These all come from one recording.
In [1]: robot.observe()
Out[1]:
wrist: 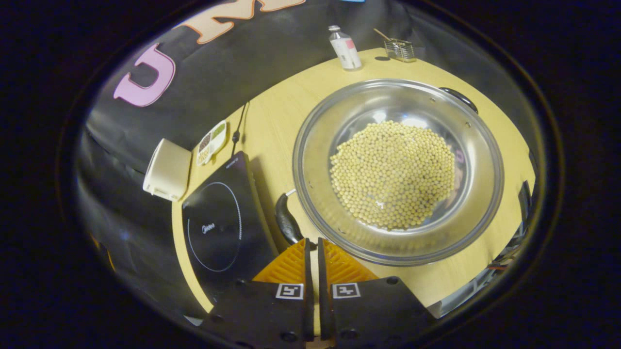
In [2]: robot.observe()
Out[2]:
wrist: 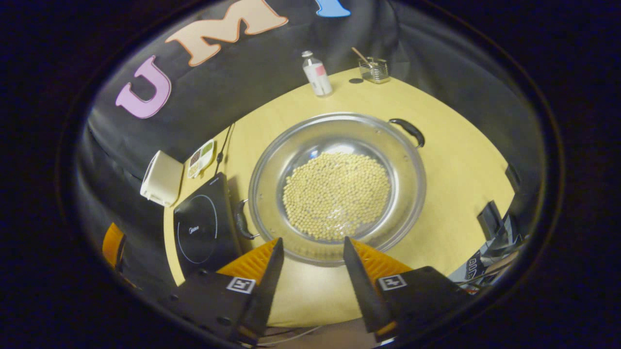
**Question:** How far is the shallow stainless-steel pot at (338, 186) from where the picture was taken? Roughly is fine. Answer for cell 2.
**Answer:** 0.29m.

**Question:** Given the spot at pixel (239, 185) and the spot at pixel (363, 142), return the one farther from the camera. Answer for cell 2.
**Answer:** The spot at pixel (239, 185).

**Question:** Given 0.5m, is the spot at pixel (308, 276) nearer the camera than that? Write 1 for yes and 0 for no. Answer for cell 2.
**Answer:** 1

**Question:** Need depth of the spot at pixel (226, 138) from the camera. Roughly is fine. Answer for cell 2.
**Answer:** 0.51m.

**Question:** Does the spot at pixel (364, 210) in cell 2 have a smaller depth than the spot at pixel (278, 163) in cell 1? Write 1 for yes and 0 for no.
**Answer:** 1

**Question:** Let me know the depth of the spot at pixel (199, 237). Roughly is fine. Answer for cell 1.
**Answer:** 0.26m.

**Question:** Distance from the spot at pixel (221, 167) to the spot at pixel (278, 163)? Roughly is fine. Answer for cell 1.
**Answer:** 0.13m.

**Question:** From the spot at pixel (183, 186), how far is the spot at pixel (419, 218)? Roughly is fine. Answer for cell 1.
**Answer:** 0.68m.

